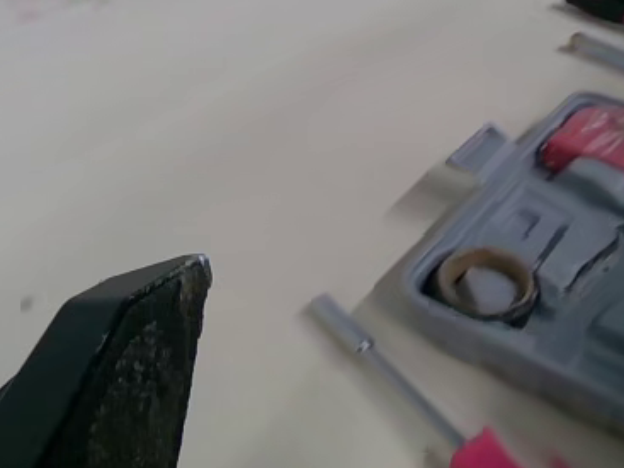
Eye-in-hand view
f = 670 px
Give the depth of the point at (x=175, y=285) relative to the camera. Reply in plain English. -> I'd estimate 9.1 cm.
Along the viewing direction, how far away is the point at (x=548, y=45)? Reply in plain English. -> About 44.6 cm.
The point at (x=514, y=239) is less than 50 cm from camera, true? -> Yes.
please estimate depth for the point at (x=320, y=336)
Reply in plain English. -> Approximately 25.4 cm.
depth check: the point at (x=478, y=334) vs the point at (x=561, y=220), which is farther
Reply in plain English. -> The point at (x=561, y=220) is further.
what depth is the point at (x=585, y=300) at
Reply in plain English. -> It's about 25.8 cm away.
